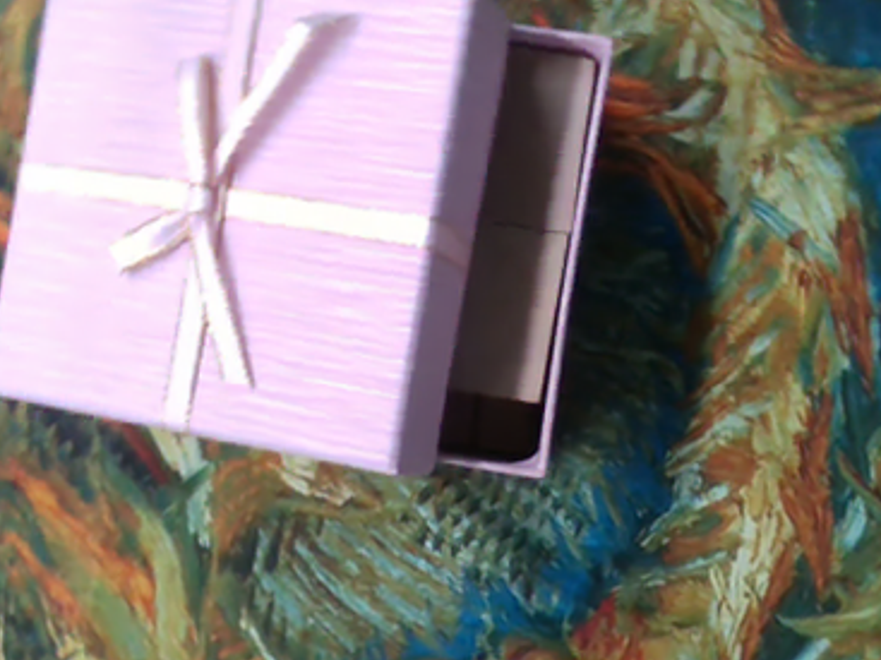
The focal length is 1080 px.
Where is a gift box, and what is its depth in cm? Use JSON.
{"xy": [543, 248], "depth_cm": 36.2}
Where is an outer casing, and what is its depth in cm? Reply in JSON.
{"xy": [241, 214], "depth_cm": 34.1}
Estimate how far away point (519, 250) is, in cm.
36.3
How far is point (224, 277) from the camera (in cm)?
34.2
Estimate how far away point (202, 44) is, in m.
0.347
